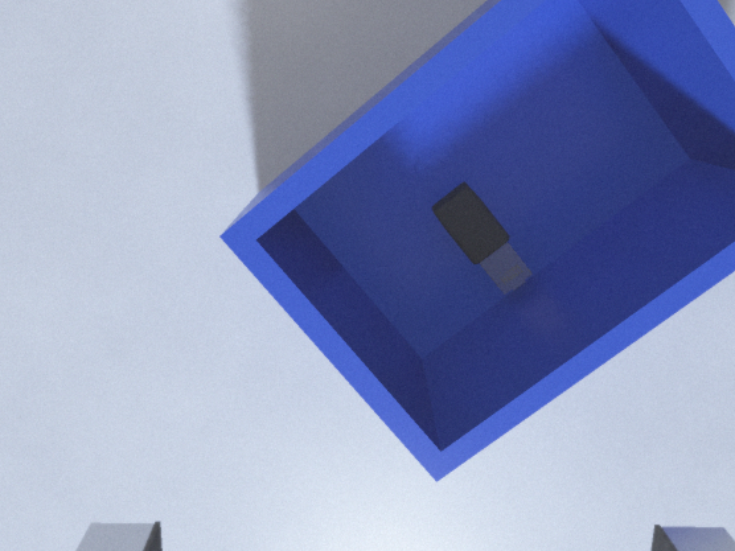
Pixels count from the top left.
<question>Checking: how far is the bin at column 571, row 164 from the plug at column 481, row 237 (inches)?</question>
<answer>1.6</answer>
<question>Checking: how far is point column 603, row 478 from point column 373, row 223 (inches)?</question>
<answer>5.2</answer>
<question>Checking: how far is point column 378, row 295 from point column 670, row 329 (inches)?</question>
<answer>4.2</answer>
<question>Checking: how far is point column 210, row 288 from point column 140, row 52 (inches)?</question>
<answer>3.3</answer>
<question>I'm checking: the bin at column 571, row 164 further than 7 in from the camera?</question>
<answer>Yes.</answer>
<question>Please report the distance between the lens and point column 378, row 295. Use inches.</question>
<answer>10.2</answer>
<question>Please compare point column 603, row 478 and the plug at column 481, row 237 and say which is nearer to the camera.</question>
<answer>plug at column 481, row 237</answer>
